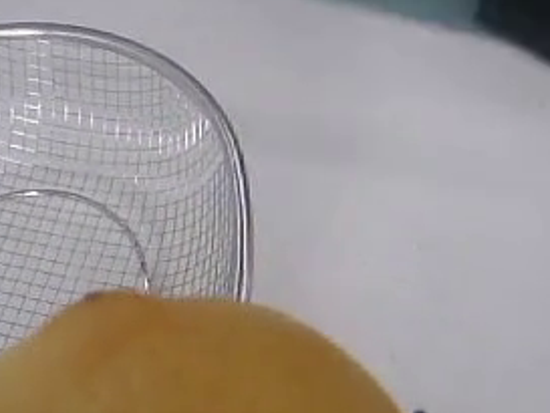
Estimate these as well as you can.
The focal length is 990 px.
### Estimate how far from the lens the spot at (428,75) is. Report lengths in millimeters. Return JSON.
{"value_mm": 489}

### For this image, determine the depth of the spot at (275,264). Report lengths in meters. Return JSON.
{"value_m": 0.419}

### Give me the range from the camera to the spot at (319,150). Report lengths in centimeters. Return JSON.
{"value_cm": 46.1}

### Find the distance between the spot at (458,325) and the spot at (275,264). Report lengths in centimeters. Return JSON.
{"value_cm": 7.7}

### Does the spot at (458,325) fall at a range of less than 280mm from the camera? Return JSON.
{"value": false}

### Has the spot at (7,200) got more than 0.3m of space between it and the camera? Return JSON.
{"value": true}

